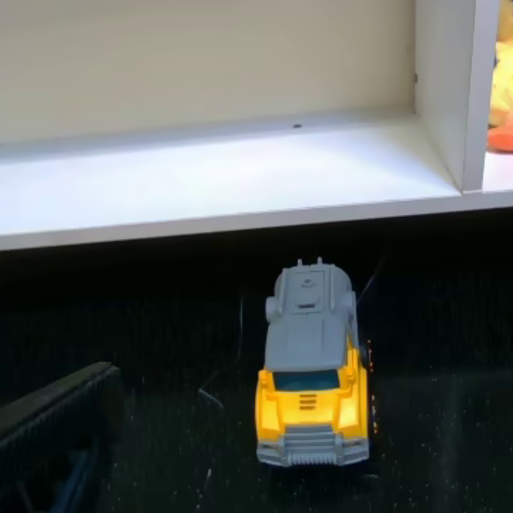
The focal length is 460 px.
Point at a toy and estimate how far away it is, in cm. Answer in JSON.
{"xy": [311, 386], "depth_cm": 22.4}
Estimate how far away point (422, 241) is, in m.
0.412
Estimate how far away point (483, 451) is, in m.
0.243
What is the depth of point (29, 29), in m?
0.413
